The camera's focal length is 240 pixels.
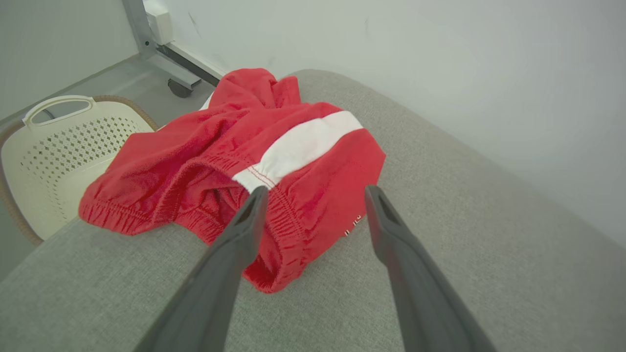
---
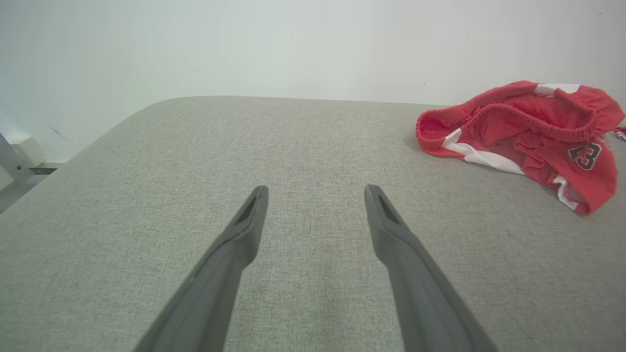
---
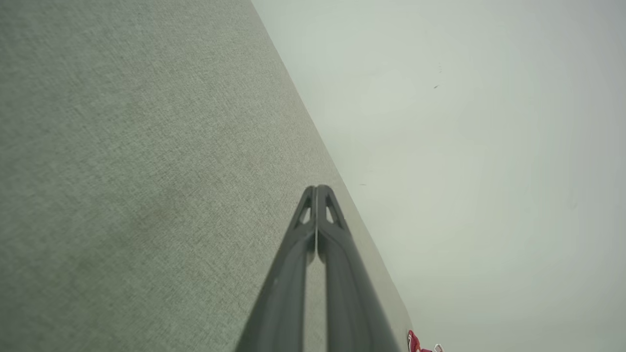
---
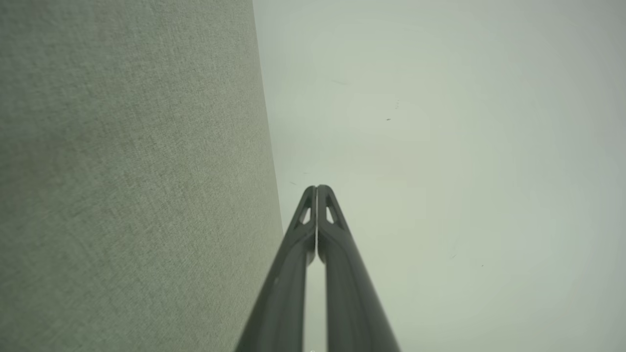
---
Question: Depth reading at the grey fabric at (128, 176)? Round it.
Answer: Roughly 15 cm from the viewpoint.

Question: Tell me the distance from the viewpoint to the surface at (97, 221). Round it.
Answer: I'd estimate 13 cm.

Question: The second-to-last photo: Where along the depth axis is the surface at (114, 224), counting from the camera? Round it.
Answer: 13 cm, roughly.

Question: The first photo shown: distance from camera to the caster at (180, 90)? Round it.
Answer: It's 71 cm away.

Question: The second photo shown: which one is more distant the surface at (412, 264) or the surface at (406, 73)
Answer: The surface at (406, 73), by depth.

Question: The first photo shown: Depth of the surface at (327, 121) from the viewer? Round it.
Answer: Close to 19 cm.

